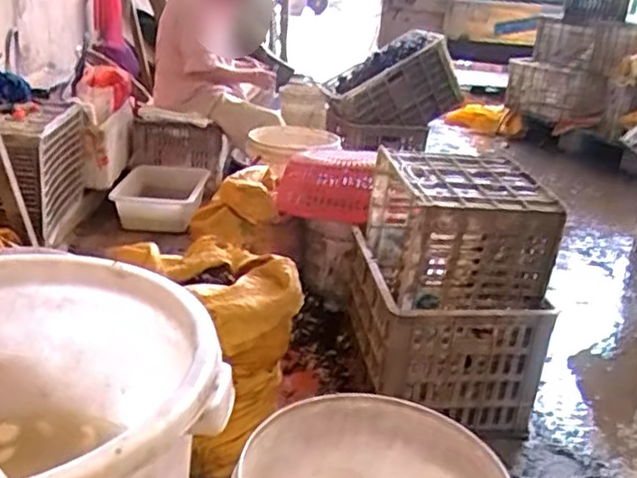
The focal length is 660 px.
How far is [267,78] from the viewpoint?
8.915 feet

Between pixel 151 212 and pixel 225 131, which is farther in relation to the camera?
pixel 225 131

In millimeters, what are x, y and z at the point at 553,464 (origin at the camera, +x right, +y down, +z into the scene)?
(471, 451, 1332)

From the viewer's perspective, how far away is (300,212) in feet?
5.613

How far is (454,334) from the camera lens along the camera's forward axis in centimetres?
136.1

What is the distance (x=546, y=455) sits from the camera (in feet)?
4.443

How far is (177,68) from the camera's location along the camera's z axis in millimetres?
2624

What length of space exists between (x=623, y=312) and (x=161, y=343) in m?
1.711

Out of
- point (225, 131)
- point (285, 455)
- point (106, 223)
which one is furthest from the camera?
point (225, 131)

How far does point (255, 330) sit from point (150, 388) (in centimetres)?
31.8

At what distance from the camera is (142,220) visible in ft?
7.522

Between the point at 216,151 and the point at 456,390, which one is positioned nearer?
the point at 456,390

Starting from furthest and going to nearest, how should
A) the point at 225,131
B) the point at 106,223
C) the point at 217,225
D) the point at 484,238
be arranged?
the point at 225,131
the point at 106,223
the point at 217,225
the point at 484,238

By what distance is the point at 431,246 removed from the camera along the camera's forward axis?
129.3 cm

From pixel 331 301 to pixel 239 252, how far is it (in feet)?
1.755

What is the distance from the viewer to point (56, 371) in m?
0.917

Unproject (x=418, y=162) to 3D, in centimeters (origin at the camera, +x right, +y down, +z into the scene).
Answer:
(22.2, -17.0, 147.7)

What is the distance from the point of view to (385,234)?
165.4 centimetres

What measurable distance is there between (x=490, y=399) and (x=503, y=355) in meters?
0.114

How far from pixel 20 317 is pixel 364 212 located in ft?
3.076

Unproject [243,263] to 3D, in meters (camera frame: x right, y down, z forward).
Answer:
(-0.143, 0.047, 1.265)

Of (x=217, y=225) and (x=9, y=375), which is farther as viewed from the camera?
(x=217, y=225)

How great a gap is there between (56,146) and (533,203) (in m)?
1.440
